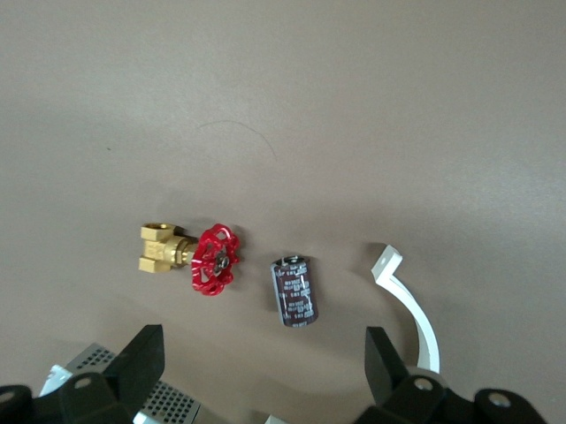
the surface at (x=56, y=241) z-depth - 28 centimetres.
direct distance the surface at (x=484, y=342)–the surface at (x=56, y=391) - 28 centimetres.
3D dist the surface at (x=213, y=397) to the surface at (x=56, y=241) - 19 centimetres.
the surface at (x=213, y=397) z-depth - 29 centimetres.
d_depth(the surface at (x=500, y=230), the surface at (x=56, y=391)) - 15 centimetres.
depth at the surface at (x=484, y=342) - 27 centimetres.
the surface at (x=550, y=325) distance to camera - 26 centimetres.
